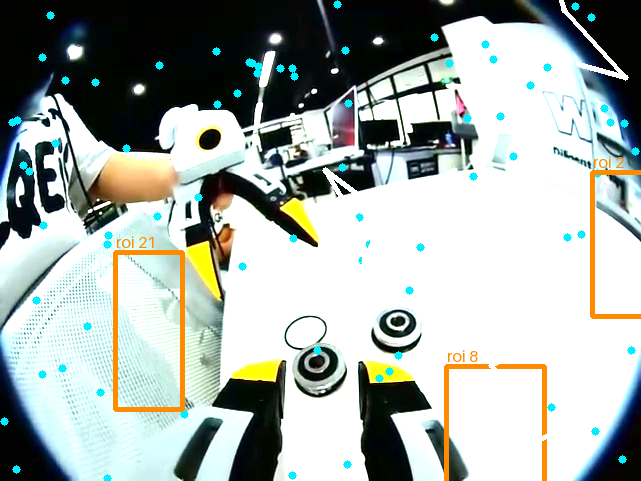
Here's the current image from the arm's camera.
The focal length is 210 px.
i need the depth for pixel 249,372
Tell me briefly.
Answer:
Depth: 3.5 inches.
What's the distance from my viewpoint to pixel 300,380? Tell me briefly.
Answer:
That's 5.3 inches.
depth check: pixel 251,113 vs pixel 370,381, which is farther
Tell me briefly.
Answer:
Pixel 251,113 is the farther one.
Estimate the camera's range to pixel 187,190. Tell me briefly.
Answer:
Close to 6.9 inches.
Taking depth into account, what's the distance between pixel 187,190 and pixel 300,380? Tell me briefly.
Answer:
My estimate is 7.9 inches.
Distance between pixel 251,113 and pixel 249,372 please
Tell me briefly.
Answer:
Best guess: 197.8 inches.
